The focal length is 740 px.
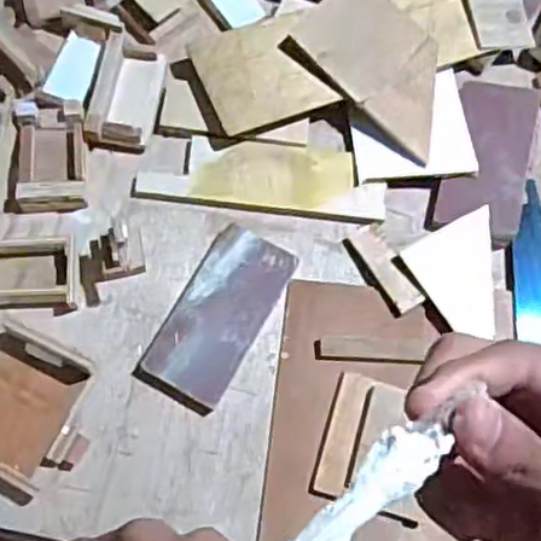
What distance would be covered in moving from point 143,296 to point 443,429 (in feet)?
2.00

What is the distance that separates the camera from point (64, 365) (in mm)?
755

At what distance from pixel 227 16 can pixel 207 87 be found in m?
0.12

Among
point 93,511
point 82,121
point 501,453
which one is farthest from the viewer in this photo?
point 82,121

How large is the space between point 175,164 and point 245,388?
27.7 centimetres

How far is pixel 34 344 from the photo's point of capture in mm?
746

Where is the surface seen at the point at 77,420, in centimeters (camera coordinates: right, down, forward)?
(-20.1, 15.7, 75.0)

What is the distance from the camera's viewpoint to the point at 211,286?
31.71 inches

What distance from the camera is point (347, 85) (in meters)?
0.87

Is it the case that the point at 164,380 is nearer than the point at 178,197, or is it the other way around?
the point at 164,380

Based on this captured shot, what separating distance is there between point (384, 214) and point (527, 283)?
0.17 m

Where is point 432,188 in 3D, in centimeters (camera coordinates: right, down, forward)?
(18.7, -9.3, 87.6)

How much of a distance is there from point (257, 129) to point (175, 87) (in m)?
0.12

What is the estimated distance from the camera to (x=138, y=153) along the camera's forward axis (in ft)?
2.84

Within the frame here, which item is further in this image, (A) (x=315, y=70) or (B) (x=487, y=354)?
(A) (x=315, y=70)

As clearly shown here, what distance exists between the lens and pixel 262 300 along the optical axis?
31.79 inches

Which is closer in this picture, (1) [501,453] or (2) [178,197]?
(1) [501,453]

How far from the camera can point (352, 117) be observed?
889 mm

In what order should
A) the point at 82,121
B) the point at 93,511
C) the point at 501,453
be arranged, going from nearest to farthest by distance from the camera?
the point at 501,453 → the point at 93,511 → the point at 82,121

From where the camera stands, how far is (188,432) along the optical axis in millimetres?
766

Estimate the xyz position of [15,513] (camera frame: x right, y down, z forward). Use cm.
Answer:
(-26.2, 25.0, 72.8)

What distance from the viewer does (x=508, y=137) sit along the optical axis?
2.905 ft

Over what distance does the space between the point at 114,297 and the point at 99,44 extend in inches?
12.34
